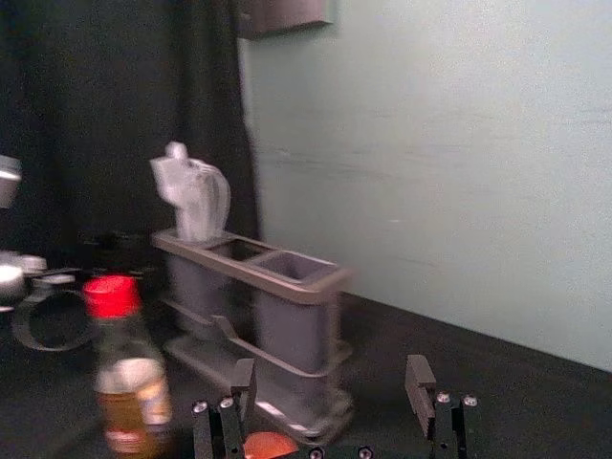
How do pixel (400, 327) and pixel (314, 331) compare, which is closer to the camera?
pixel (314, 331)
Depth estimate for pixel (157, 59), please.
0.883 m
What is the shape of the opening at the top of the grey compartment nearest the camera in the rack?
Roughly rectangular
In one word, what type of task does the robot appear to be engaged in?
Manipulation
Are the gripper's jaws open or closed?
Open
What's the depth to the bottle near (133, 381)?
0.297 m
